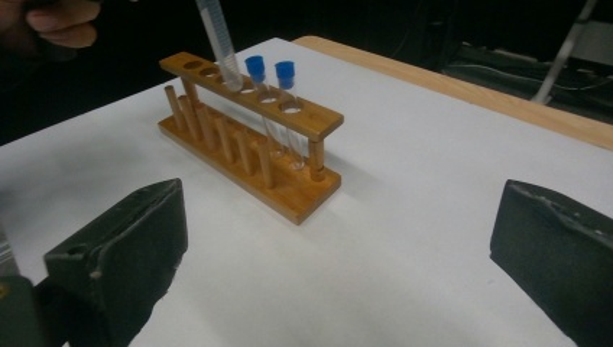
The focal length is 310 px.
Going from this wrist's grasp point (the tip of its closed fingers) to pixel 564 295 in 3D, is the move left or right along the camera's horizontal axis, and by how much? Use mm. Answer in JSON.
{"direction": "right", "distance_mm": 48}

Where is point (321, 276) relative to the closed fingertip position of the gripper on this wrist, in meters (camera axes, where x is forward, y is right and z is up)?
(0.139, 0.004, -0.074)

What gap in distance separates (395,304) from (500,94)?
0.406m

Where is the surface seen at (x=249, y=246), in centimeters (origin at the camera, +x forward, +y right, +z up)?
(27.5, -4.9, -6.4)

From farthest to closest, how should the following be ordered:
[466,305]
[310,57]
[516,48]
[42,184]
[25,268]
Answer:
[516,48]
[310,57]
[42,184]
[25,268]
[466,305]

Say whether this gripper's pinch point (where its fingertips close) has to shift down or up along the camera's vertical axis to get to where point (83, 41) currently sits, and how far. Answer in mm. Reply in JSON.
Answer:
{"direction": "up", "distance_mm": 113}

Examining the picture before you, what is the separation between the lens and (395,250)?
266mm

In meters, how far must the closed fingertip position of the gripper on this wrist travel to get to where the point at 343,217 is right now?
0.187

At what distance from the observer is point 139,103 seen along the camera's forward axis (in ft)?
1.532

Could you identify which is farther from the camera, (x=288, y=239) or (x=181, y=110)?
(x=181, y=110)

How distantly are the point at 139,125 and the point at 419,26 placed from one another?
1.419m

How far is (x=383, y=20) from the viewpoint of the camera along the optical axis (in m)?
1.447

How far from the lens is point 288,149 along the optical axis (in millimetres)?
346

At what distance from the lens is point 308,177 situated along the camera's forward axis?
0.314 meters

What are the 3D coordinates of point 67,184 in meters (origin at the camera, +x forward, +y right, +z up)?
(0.344, -0.264, -0.012)

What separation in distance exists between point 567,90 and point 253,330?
76.96 inches

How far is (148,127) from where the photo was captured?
41.7 cm

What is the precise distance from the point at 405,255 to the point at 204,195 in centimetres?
20.2

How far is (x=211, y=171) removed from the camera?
349 mm

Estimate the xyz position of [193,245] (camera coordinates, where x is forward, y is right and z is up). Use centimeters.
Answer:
(27.9, -10.0, -6.3)

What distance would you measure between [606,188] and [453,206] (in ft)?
0.508

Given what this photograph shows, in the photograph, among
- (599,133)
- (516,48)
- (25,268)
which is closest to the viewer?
(25,268)

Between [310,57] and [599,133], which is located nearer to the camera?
[599,133]

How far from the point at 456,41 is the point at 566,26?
1.869 ft

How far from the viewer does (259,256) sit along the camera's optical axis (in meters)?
0.267

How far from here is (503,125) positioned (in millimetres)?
388

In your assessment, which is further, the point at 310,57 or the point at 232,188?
the point at 310,57
